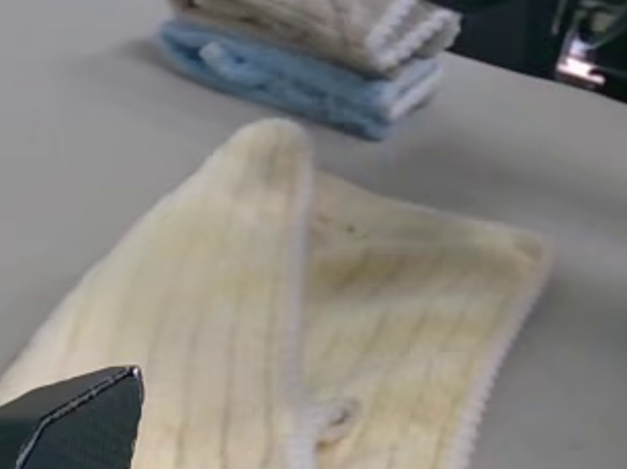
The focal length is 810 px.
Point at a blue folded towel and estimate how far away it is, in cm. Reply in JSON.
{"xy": [285, 72], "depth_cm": 49.0}
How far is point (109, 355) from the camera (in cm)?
25.6
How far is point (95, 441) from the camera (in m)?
0.09
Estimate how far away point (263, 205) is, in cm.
37.5
